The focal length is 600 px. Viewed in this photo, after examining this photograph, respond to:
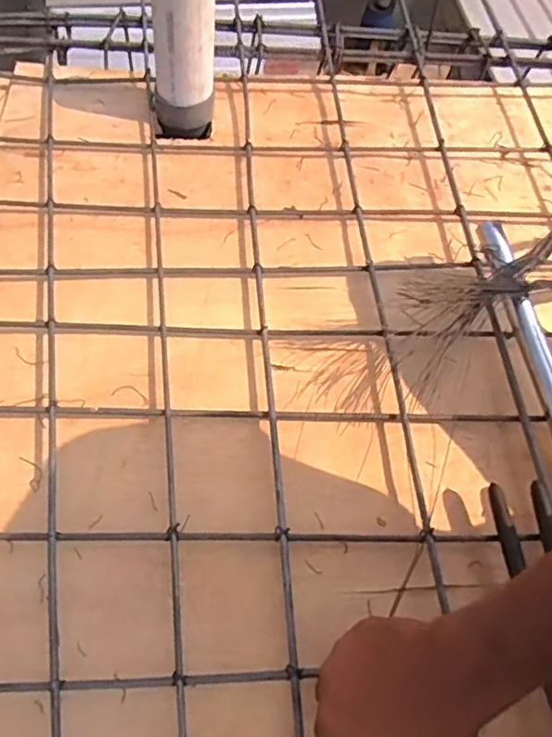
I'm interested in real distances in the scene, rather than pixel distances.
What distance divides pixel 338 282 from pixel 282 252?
0.079 meters

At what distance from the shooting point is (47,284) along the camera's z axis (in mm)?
648

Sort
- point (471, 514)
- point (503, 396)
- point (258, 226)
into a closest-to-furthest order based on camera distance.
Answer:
point (471, 514) < point (503, 396) < point (258, 226)

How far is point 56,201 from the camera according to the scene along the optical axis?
72.8 cm

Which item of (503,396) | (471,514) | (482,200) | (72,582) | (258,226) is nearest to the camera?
(72,582)

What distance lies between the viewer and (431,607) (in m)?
0.535

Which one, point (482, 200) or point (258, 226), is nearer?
point (258, 226)

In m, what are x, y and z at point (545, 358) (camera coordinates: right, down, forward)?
(0.267, -0.012, 0.630)

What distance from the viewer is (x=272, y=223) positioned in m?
0.744

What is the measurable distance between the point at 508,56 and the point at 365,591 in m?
0.857

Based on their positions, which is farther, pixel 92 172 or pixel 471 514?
pixel 92 172

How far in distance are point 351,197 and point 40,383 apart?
1.471 ft

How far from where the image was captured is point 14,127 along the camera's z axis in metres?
0.788

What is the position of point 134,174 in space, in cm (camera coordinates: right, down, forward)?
(-18.7, -25.7, 76.0)

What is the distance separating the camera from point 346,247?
0.740 meters

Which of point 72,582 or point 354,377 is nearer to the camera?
point 72,582

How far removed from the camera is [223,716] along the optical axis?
0.480m

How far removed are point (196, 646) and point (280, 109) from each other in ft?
2.346

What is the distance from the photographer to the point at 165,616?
51.8 cm

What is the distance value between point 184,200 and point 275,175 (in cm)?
13.2

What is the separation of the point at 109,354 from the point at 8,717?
33.3cm

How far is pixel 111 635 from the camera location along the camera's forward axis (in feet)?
1.646

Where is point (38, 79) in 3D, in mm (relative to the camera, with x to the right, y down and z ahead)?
(-350, -428, 831)
